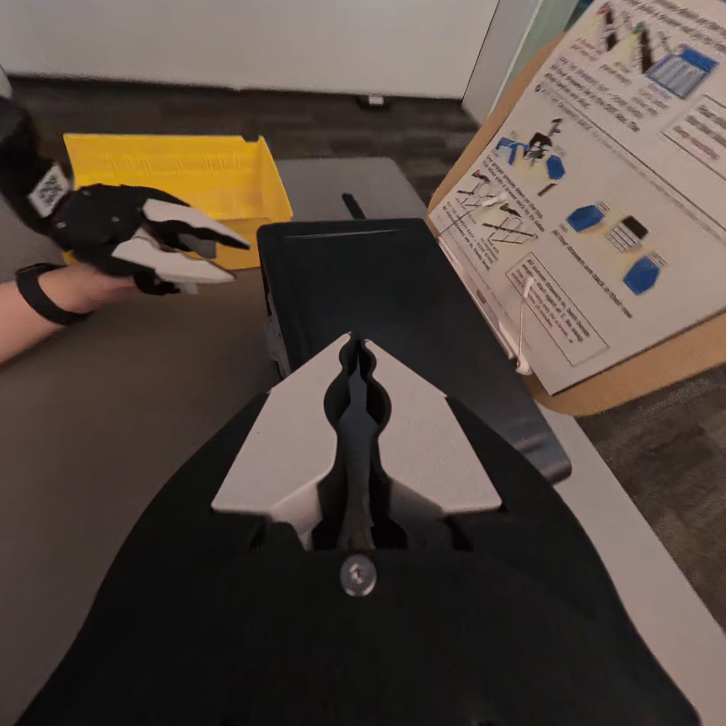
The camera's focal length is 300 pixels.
(1) The spot at 626,151 — depth, in metres?
Solution: 0.260 m.
(2) What's the range from the camera to the yellow bin located at 177,172, in metres?
Solution: 0.515 m.
(3) Need the farther of the spot at 539,167 and the spot at 580,456 from the camera.
Solution: The spot at 580,456.
(4) Does the spot at 405,231 lie beyond 0.21 m of the camera? Yes or no?
Solution: Yes.
(5) Has the spot at 73,174 got more than 0.2 m of space between it and the camera? Yes or no?
Solution: Yes.
(6) I'd like the distance from the camera to the spot at 198,459. (in metres)
Solution: 0.075 m.
(7) Please tell me the depth of the spot at 0,529 as seen from the camera. (in metres)
Solution: 0.294 m.
